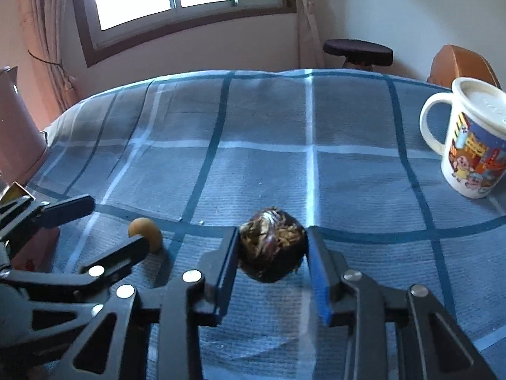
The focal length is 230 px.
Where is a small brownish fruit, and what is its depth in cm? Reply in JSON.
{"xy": [274, 245], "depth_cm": 10.7}
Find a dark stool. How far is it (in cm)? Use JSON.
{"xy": [361, 55], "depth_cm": 153.3}
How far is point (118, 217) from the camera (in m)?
0.178
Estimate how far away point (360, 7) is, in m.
1.668
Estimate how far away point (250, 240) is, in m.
0.114
